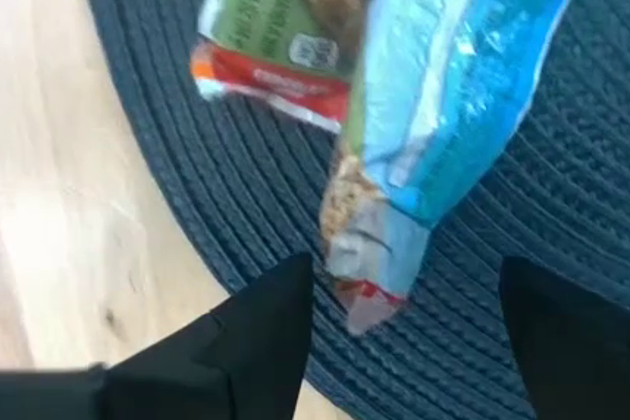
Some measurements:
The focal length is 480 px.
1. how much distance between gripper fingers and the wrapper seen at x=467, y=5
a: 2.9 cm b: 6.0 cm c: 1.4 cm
b
